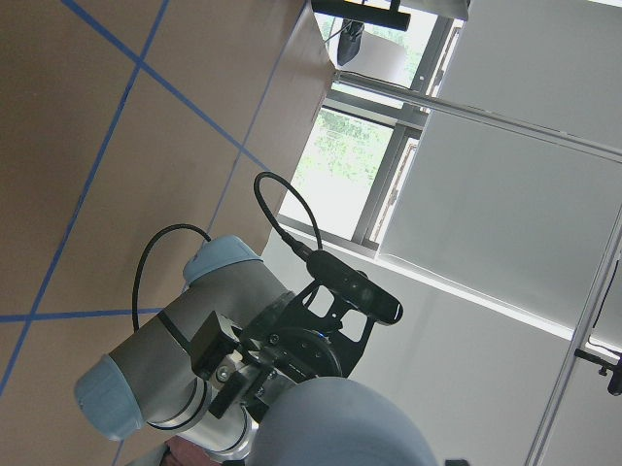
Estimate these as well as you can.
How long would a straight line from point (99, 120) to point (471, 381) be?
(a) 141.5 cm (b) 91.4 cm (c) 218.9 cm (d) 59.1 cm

(c)

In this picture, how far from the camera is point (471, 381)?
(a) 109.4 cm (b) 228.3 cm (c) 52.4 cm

(b)

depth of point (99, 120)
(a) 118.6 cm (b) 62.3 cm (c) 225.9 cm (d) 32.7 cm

(b)

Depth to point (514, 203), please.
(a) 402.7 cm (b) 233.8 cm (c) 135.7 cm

(b)

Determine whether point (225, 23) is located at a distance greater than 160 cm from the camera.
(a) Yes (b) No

(b)

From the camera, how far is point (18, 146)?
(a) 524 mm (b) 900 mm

(a)

